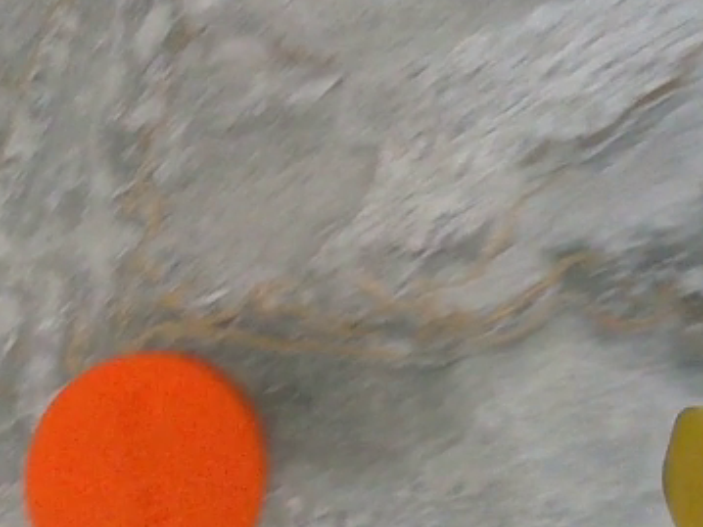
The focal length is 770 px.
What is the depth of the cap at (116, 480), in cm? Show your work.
Physical span ≈ 5.0 cm
Edge pixels: (26, 480), (267, 480)
Span in pixels = 267 − 26 = 241 px
Depth = focal length × physical span ÷ span in pixels = 770 × 5.0 ÷ 241 = 16.0 cm
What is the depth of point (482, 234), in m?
0.187
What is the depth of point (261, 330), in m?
0.183
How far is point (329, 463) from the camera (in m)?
0.176
